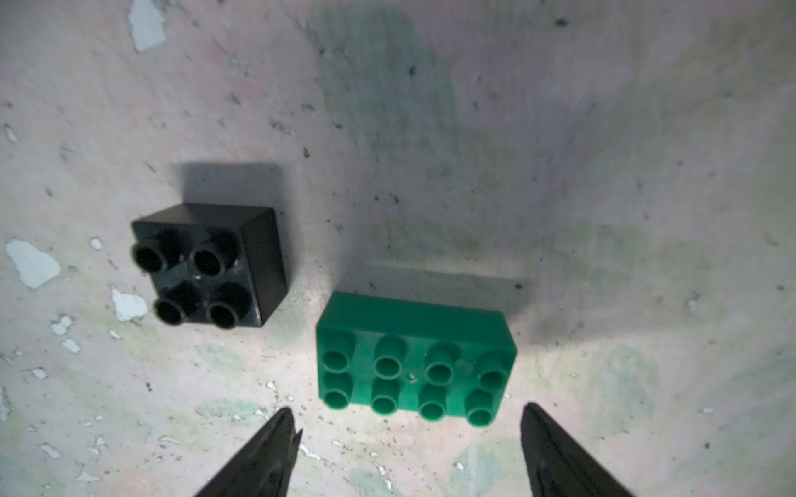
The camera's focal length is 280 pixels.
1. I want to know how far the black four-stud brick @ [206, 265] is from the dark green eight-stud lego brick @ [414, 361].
6.8 cm
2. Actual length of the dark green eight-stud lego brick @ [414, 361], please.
6.2 cm
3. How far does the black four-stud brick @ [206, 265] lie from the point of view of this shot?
8.0 cm
